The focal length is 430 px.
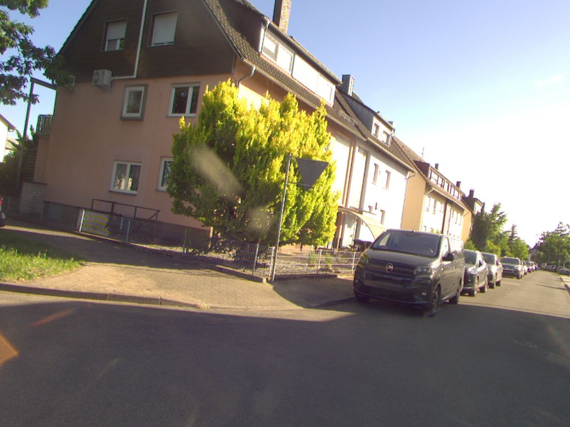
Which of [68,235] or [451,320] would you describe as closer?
[451,320]

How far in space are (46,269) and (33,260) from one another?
815 mm

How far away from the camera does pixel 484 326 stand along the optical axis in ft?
29.7

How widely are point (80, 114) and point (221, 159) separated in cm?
1190

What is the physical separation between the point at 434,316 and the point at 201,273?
17.7 feet

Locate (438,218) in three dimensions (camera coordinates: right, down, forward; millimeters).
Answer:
(16179, 512, 44514)

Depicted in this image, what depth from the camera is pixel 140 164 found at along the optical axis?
59.9 ft

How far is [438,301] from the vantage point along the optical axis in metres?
9.63

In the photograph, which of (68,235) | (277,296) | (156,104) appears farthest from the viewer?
(156,104)

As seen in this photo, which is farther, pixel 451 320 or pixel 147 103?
pixel 147 103

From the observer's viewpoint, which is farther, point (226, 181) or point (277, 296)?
point (226, 181)

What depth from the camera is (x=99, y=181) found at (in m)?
19.4

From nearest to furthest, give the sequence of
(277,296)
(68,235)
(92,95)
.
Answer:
(277,296) < (68,235) < (92,95)

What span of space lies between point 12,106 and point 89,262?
10376 mm

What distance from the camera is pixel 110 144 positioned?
19233 millimetres

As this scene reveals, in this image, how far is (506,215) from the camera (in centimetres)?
6292

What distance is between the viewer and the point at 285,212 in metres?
10.7

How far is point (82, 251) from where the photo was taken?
36.7 feet

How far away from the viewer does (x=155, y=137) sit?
17.7m

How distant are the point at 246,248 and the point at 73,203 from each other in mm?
11873

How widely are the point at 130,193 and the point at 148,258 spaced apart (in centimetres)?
768

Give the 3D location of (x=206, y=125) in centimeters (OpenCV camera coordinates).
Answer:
(-213, -231, 1198)

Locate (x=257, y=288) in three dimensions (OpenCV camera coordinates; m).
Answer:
(-0.60, 1.57, 9.40)
